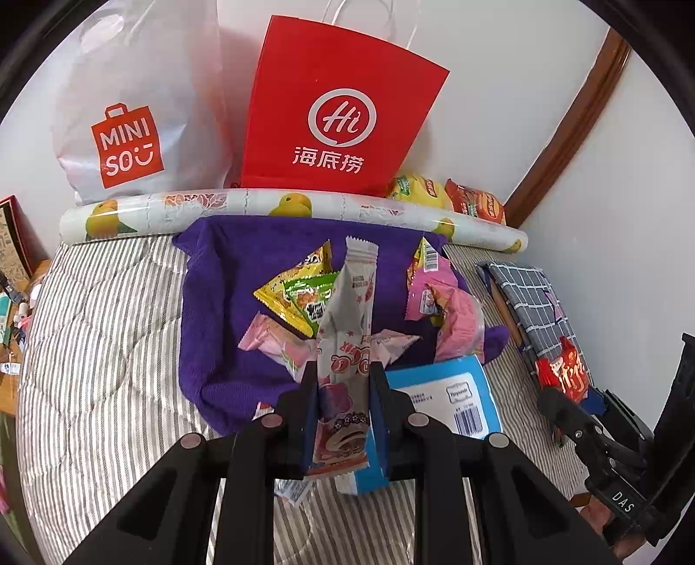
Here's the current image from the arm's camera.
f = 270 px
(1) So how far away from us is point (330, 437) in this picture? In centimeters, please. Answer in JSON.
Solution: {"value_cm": 10.8}
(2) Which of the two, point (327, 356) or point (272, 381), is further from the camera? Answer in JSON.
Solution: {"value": "point (272, 381)"}
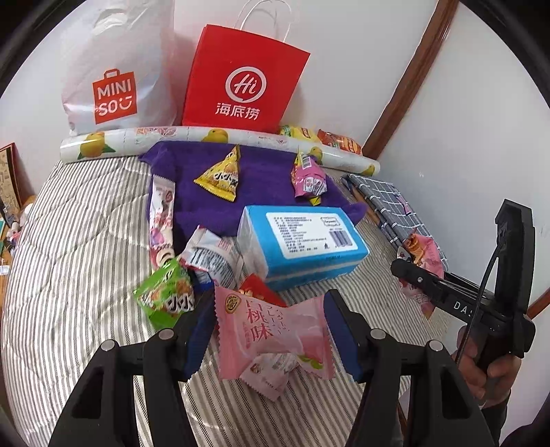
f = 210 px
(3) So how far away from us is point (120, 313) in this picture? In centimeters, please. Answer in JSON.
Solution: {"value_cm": 16.5}
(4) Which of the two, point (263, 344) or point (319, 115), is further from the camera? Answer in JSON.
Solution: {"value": "point (319, 115)"}
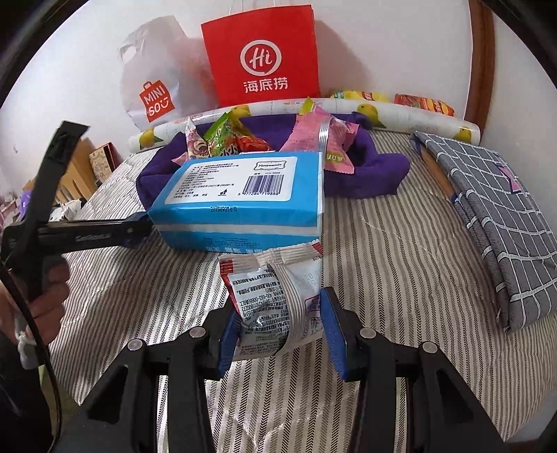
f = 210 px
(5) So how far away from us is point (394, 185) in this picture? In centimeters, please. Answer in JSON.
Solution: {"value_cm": 22.2}
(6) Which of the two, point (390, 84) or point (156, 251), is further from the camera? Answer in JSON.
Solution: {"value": "point (390, 84)"}
